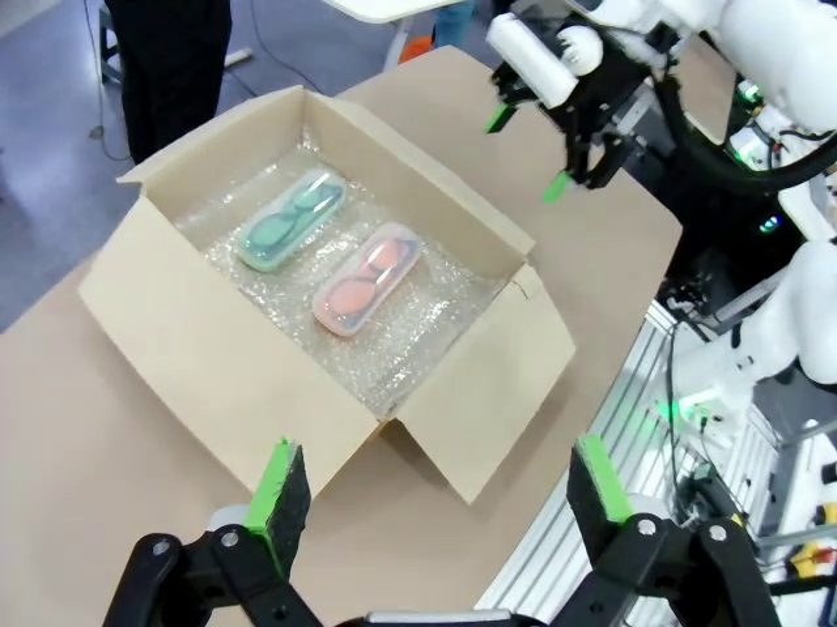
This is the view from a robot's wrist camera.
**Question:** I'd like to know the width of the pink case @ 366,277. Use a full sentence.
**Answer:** Edge to edge, the pink case @ 366,277 spans 65 millimeters.

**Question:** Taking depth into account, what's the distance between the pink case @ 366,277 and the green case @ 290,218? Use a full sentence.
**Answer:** The real-world distance between the pink case @ 366,277 and the green case @ 290,218 is approximately 114 millimeters.

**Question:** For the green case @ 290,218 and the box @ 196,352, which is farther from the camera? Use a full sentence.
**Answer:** Comparing the green case @ 290,218 with the box @ 196,352, the object at greater depth is the green case.

